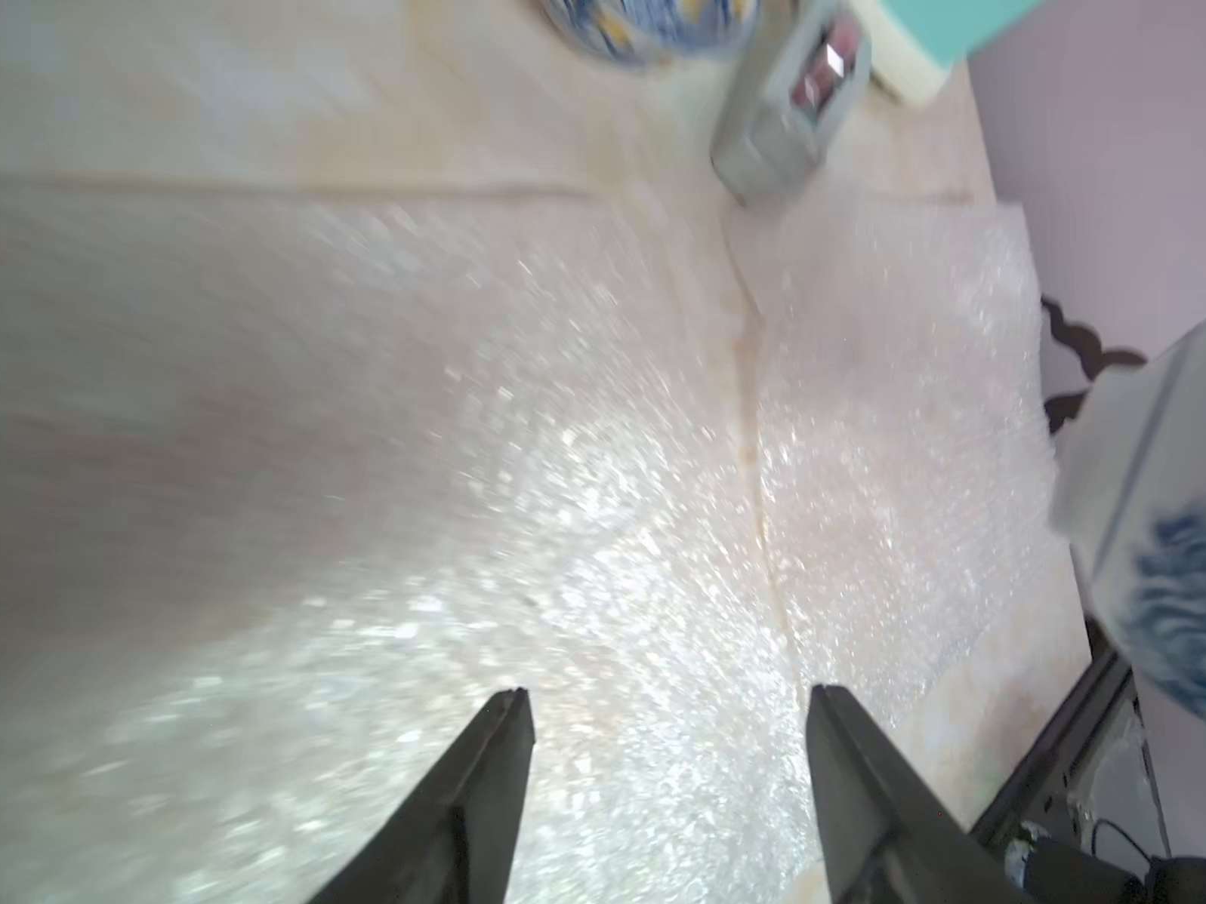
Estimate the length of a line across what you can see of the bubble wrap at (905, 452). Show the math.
Real span ≈ 31.5 cm
Endpoints: (874, 196), (934, 681)
Apparent span = √((934 − 874)² + (681 − 196)²) = 489 px
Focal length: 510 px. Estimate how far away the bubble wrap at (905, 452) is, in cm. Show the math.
Distance from the camera = focal length × real span / apparent span = 510 × 31.5 / 489 = 32.9 cm
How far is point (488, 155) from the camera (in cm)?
20.2
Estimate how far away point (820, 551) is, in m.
0.282
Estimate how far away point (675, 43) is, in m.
0.229
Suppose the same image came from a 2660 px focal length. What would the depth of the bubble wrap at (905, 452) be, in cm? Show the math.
Distance from the camera = focal length × real span / apparent span = 2660 × 31.5 / 489 = 171.3 cm
